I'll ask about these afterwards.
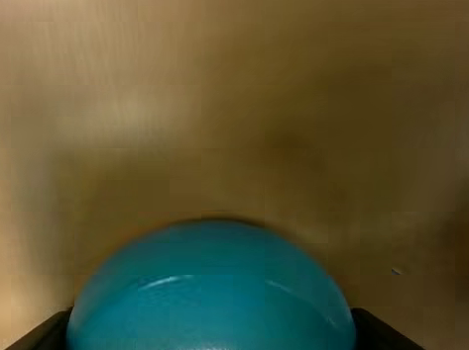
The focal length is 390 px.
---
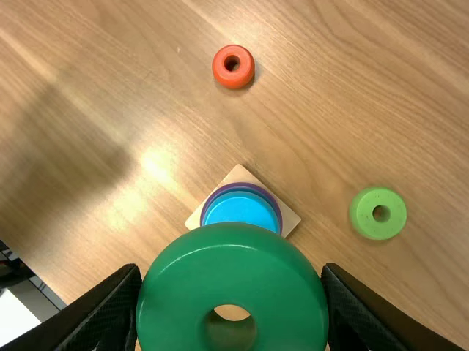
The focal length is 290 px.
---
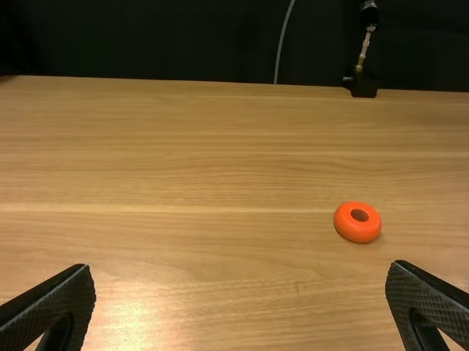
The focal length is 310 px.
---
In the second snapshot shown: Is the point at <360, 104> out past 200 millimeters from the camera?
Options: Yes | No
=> Yes
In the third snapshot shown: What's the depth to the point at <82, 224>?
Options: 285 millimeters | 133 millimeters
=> 285 millimeters
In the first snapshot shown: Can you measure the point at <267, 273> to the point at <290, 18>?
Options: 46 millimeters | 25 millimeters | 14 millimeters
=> 46 millimeters
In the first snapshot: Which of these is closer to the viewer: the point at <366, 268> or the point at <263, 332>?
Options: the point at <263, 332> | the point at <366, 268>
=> the point at <263, 332>
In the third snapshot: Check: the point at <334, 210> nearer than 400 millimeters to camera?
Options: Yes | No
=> Yes
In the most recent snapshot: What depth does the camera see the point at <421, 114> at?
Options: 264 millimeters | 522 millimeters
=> 522 millimeters
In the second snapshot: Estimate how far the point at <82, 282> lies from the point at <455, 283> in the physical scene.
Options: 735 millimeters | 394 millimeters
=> 394 millimeters
